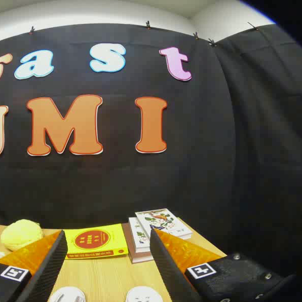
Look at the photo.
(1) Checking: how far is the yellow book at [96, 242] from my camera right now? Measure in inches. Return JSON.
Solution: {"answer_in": 17.8}
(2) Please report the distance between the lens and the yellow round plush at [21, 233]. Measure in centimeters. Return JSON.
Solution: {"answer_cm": 35.2}
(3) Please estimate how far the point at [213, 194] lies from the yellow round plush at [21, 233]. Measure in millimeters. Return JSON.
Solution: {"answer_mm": 943}
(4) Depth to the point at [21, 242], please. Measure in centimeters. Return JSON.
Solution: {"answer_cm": 33.1}
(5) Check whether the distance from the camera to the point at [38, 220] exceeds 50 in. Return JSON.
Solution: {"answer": false}
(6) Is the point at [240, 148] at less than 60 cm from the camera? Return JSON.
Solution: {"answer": false}
